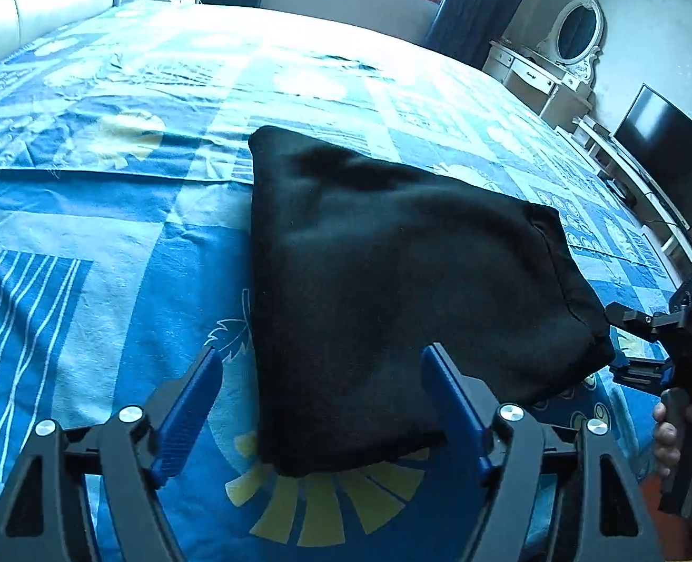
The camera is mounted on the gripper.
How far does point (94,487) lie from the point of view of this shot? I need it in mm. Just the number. 92
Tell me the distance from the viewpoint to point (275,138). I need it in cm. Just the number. 26.0
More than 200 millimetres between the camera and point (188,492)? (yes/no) no
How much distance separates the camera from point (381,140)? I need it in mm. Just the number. 380
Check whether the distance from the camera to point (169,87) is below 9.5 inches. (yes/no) no
